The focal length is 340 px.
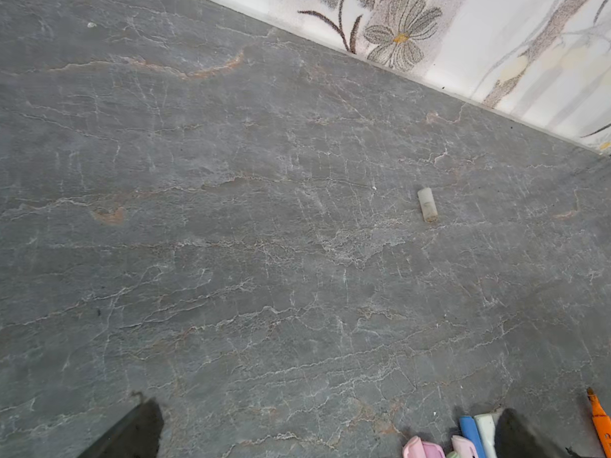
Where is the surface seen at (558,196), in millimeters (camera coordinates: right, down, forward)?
(394, -47, 500)

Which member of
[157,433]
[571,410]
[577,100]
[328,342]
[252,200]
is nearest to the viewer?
[157,433]

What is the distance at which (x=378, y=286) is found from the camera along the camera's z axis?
31.0 cm

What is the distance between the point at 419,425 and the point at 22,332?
0.921ft

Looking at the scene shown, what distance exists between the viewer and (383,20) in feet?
1.485

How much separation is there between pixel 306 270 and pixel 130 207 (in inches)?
5.64

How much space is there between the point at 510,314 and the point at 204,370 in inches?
12.59

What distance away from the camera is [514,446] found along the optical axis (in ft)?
0.255

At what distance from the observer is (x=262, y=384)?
239 mm

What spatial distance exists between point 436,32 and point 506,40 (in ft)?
0.369

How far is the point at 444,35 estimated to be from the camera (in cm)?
47.3

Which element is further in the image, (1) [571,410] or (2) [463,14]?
(2) [463,14]

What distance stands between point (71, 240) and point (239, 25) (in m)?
0.281

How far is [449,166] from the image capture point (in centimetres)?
42.7

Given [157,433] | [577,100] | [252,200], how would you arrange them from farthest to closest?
[577,100] → [252,200] → [157,433]

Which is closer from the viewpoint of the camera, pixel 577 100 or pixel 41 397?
pixel 41 397

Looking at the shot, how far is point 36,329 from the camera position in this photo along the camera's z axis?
208 mm

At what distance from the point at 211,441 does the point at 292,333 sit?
84 mm

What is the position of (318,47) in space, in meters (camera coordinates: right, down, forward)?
(0.019, -0.215, 0.426)

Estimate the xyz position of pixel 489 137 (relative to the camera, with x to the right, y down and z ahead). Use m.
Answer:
(0.280, -0.130, 0.494)

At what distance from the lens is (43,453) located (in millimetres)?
187

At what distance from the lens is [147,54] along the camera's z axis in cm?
32.1

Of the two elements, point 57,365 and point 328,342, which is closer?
point 57,365
